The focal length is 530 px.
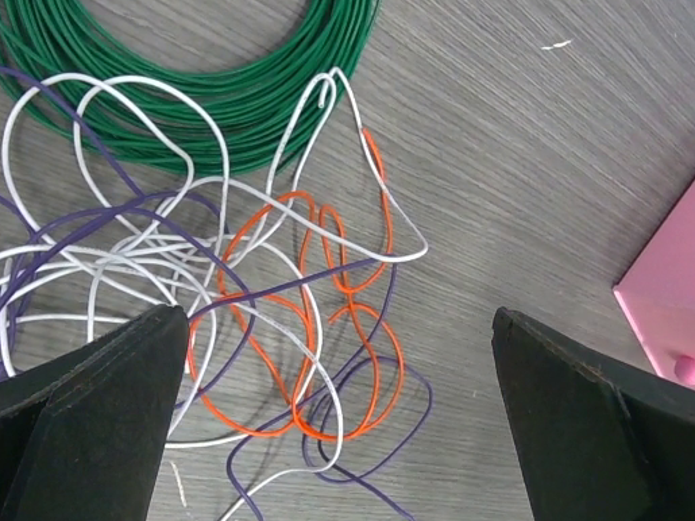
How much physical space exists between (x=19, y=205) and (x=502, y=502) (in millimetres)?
320

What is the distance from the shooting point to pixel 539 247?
0.311 meters

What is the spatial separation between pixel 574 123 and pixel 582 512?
0.262m

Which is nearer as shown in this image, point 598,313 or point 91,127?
point 91,127

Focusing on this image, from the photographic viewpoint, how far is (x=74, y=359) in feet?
0.331

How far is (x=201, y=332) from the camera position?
0.220 meters

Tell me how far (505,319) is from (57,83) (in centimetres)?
15.5

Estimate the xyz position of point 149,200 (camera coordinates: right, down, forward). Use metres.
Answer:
(-0.074, -0.023, 0.199)

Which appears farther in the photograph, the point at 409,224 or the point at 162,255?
the point at 409,224

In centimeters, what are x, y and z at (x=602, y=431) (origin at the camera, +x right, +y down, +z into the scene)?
(4.2, 2.8, 8.7)

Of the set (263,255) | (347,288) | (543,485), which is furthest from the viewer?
(347,288)

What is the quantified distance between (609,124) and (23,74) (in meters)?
0.307

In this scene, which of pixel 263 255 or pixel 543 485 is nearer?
pixel 543 485

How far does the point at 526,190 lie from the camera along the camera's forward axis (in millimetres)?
297

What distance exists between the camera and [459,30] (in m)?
0.253

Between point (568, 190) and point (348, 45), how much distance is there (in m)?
0.171

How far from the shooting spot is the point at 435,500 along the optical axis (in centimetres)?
30.9

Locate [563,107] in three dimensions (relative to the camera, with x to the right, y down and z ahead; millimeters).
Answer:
(123, -87, 299)

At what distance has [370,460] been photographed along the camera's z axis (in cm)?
27.9

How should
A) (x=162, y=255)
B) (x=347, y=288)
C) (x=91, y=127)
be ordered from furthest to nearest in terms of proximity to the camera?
(x=347, y=288)
(x=162, y=255)
(x=91, y=127)

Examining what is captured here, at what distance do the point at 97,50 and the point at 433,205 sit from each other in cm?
16.2

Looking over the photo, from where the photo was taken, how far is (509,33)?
0.269m

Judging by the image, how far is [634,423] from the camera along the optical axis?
0.078 meters
